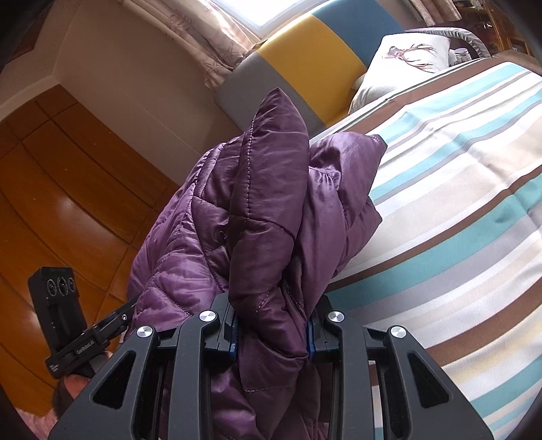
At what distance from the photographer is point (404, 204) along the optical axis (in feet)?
0.511

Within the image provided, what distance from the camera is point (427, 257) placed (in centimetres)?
11.4

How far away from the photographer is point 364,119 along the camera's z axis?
0.282 metres

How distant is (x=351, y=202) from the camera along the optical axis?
0.330 feet

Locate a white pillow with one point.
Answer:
[400, 64]

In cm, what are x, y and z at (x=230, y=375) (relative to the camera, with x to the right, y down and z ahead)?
(-1.7, 6.4, 7.2)

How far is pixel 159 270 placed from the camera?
125 millimetres

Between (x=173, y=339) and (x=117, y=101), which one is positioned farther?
(x=117, y=101)

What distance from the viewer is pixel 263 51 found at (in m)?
0.775

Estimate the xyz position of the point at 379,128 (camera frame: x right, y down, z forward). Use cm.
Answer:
(15.4, -13.8, 24.4)

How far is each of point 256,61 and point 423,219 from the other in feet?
3.544

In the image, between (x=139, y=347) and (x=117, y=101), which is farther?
(x=117, y=101)

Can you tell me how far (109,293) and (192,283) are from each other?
131.1 cm

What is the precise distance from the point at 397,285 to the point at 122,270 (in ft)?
4.706

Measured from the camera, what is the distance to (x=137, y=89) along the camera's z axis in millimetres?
1092

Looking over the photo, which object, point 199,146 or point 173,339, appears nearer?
point 173,339

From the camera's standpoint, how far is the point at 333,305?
150 millimetres
